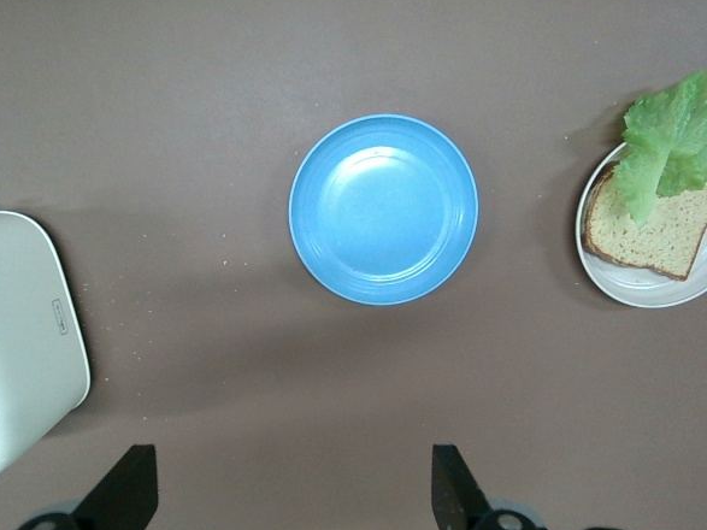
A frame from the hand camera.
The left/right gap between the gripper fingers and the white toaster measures 26.0 centimetres to the left.
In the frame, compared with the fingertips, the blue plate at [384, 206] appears higher.
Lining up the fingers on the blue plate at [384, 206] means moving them 7.3 centimetres to the right and 10.8 centimetres up.
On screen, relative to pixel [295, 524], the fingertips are higher.
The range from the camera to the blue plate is 50.3 centimetres.
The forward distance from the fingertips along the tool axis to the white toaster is 23.1 centimetres.
